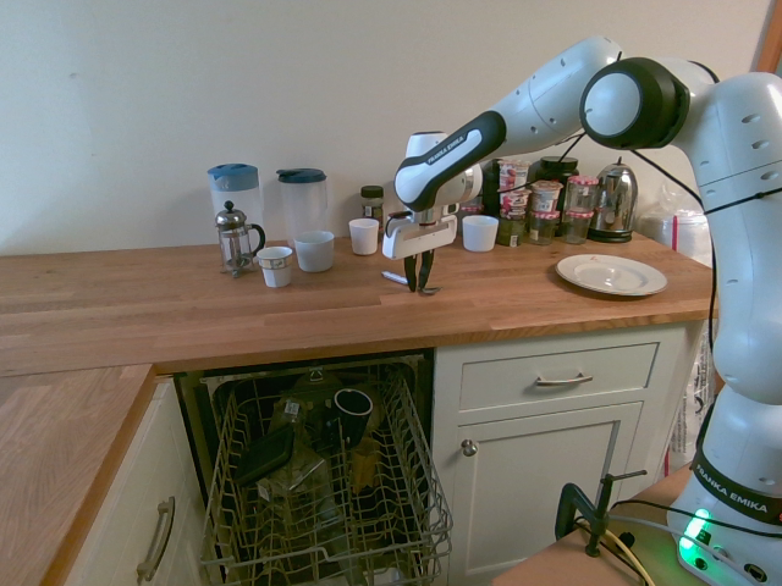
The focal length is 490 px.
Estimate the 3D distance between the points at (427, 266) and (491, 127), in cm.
42.5
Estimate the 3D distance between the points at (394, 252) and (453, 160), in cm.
27.1
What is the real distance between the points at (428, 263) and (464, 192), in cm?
23.5
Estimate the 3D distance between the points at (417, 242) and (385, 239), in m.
0.076
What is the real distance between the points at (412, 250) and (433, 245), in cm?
6.4
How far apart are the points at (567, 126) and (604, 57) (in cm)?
9.9
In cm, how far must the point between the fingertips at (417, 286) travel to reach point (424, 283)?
1.8
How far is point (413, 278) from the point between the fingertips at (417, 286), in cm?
4.0
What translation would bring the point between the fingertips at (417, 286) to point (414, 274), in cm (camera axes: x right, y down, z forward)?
-0.8, -2.7, -3.8
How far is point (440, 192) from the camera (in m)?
0.877
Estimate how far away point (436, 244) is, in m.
1.104
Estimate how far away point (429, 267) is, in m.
1.127
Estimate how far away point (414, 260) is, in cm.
108.5
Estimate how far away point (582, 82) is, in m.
0.658
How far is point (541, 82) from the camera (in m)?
0.700
